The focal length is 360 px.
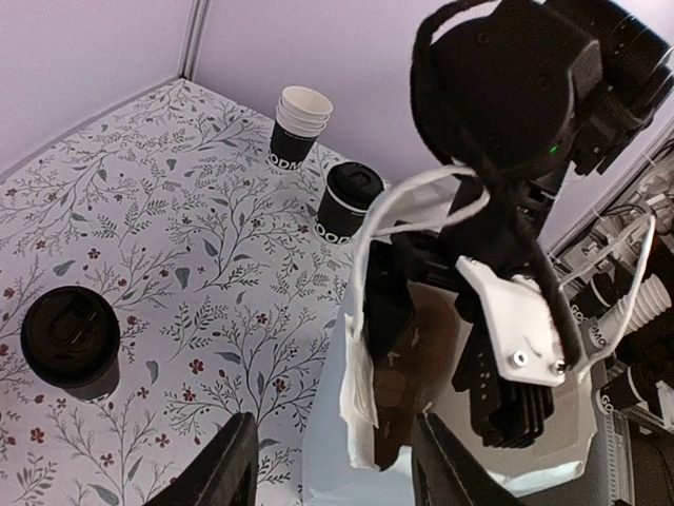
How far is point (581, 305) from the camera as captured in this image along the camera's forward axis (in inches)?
27.37

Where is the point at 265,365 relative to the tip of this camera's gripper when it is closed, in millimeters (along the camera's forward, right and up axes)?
(304, -79, -84)

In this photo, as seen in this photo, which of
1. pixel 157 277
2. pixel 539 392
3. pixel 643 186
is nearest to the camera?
pixel 539 392

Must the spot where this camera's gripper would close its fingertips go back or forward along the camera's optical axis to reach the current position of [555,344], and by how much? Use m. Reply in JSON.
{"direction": "forward", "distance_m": 0.043}

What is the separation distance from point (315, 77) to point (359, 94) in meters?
0.104

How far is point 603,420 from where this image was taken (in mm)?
541

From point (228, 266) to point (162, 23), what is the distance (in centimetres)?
55.9

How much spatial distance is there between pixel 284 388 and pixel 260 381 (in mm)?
29

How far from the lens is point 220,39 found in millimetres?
714

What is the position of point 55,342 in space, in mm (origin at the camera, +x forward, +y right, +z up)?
(211, -212, -72)

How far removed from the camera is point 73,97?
484mm

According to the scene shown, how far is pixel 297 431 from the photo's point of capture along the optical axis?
360 millimetres

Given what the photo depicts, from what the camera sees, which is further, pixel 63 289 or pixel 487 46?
pixel 63 289

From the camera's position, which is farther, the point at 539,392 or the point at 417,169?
the point at 417,169

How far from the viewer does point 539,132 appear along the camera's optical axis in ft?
0.331

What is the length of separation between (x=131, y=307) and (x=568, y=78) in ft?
1.443

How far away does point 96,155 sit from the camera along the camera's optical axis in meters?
0.492

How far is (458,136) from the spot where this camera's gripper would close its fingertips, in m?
0.104

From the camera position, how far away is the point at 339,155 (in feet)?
2.469

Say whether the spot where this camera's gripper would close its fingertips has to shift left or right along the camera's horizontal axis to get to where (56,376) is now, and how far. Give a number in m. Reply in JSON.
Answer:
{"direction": "left", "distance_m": 0.208}

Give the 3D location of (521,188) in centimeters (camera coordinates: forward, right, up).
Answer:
(16.4, 9.5, 3.0)

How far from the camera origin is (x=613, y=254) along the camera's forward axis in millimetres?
1101

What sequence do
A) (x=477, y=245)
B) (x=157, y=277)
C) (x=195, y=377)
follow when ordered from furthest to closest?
(x=157, y=277)
(x=195, y=377)
(x=477, y=245)

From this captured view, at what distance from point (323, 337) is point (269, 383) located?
0.100 metres

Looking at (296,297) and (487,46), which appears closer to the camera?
(487,46)

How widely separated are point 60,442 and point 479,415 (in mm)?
369

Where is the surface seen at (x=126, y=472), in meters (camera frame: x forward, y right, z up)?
(0.260, -0.199, -0.216)
